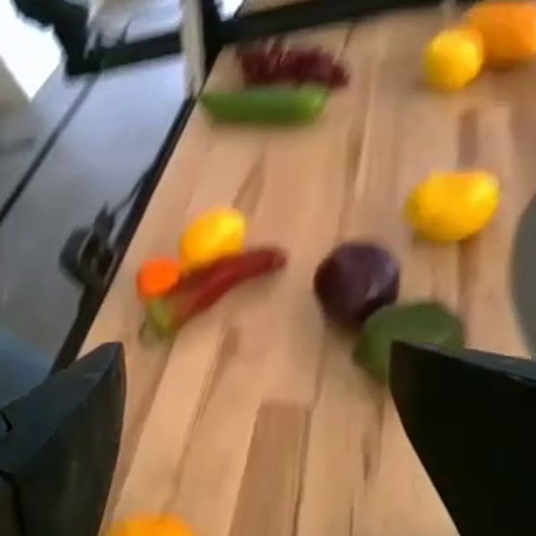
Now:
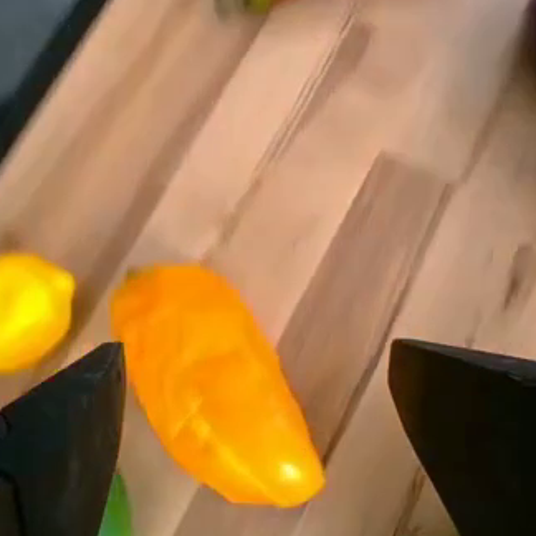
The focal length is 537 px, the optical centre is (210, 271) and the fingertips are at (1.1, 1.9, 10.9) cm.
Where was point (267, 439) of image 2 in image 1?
out of view
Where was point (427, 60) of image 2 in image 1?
[275, 337]
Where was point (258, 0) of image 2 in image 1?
[166, 331]
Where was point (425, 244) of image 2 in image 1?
[304, 452]
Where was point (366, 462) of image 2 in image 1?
out of view
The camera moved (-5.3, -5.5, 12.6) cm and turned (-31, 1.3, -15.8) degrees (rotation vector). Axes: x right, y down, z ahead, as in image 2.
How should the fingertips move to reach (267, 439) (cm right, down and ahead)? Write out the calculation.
Match in image 1: out of view, so can't triangulate
Depth ≈ 19.5 cm
Right of the camera = (x - centre x) * depth / focal length = (267 - 210) * 19.5 / 537 = 2.1 cm
Down from the camera = (y - centre y) * depth / focal length = (439 - 271) * 19.5 / 537 = 6.1 cm
Offset = (right, down, depth) - fingertips = (2.1, 6.1, 19.5) - (1.1, 1.9, 10.9) = (1.0, 4.2, 8.6) cm
Between the fingers? no
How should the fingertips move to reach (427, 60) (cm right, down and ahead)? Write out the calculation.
Match in image 1: (275, 337)
Lens distortion: small
Corrected for the turn = (275, 337) rotated by (31, -1.3, 15.8) degrees = (288, 52)
Disparity in x = 288 - 427 = -139 px
Pixels from centre = 288 - 210 = 78 px
Depth = (focal length * move right - pixels from centre * move ahead) / disparity = (537 * (-5.3) - 78 * 12.6) / (-139) = (-2846.1 - 982.8) / (-139) = -3828.9 / (-139) = 27.5 cm
Right of the camera ≈ 11.2 cm
Down from the camera ≈ -11.0 cm
Offset = (right, down, depth) - fingertips = (11.2, -11.0, 27.5) - (1.1, 1.9, 10.9) = (10.1, -12.9, 16.6) cm
Between the fingers? no
